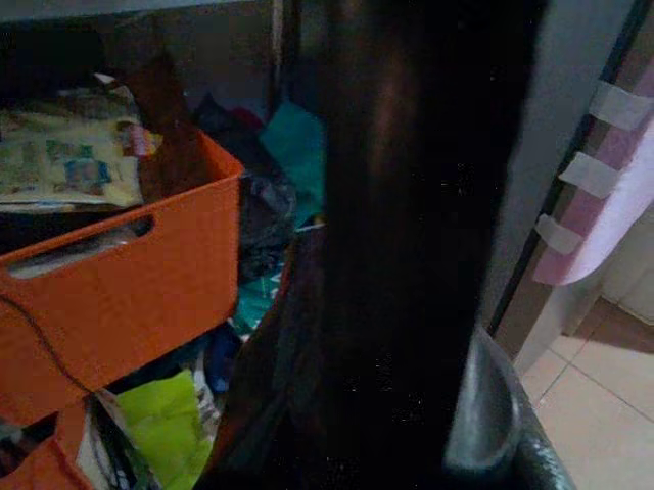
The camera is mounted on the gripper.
est. distance the surface at [94, 85] to the surface at [93, 346] = 0.278 metres
the surface at [278, 205] camera distance = 0.509 metres
depth of the surface at [94, 85] = 0.450 metres
the surface at [264, 277] z-depth = 0.551 metres
closer: the surface at [38, 253] or the surface at [93, 346] = the surface at [38, 253]
